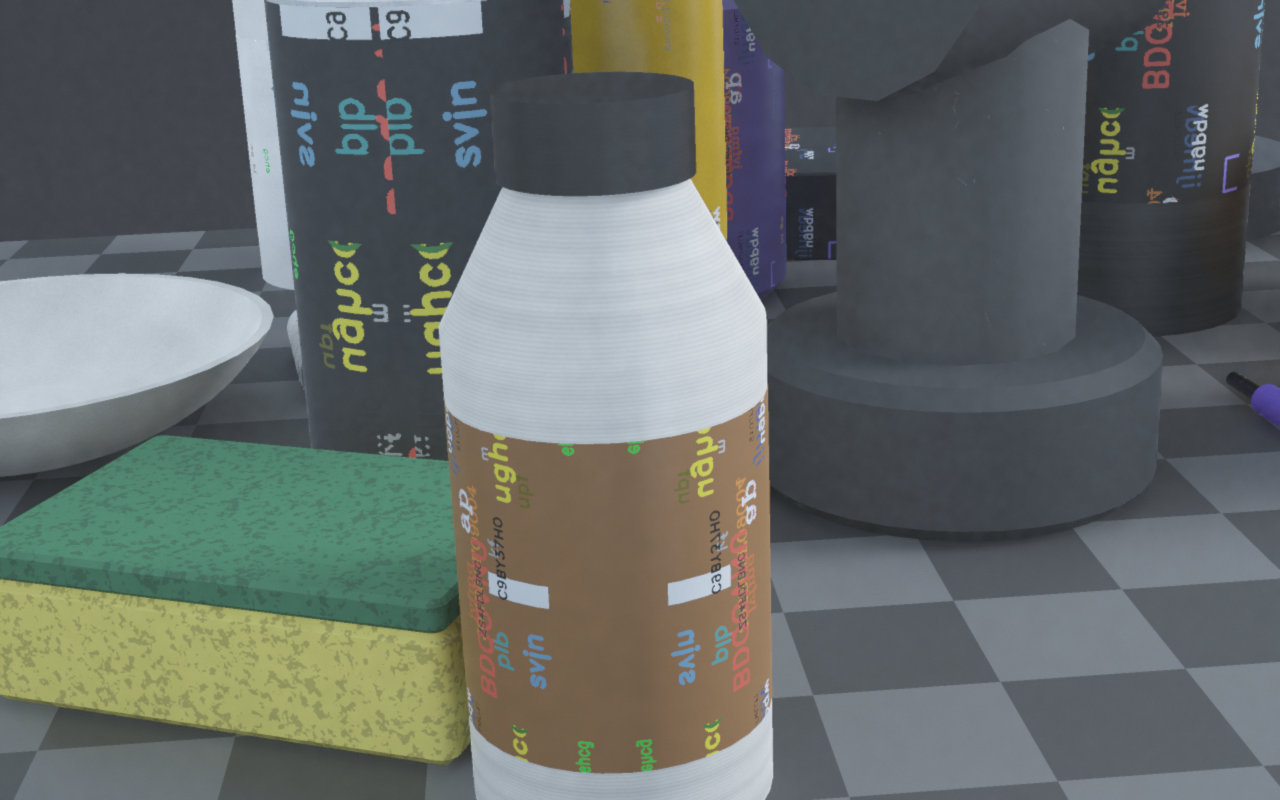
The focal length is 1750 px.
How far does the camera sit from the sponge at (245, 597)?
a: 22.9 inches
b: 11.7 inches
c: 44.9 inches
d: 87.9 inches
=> b
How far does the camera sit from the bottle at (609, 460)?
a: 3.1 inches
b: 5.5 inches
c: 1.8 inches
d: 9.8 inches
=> d
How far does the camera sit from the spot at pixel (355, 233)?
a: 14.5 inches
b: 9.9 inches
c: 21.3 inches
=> a
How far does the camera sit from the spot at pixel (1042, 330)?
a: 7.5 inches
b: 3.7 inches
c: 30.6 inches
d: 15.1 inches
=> d
